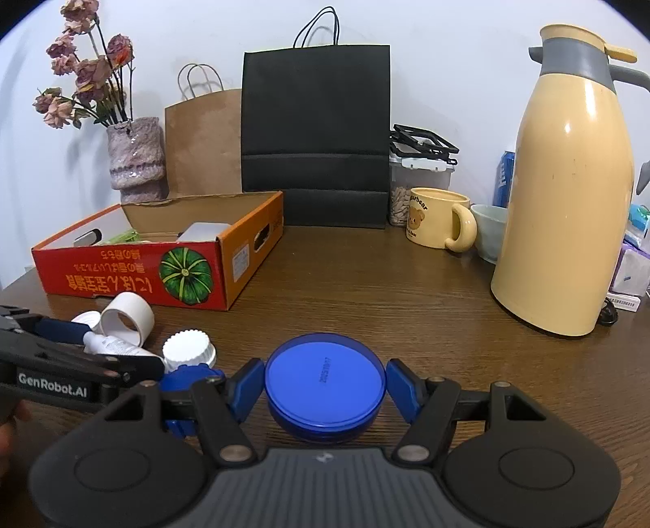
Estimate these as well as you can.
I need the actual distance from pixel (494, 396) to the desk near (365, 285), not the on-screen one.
~24.9 centimetres
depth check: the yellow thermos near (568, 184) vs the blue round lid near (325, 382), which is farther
the yellow thermos
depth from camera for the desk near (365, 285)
~32.2 centimetres
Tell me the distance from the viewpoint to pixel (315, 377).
~14.1 centimetres
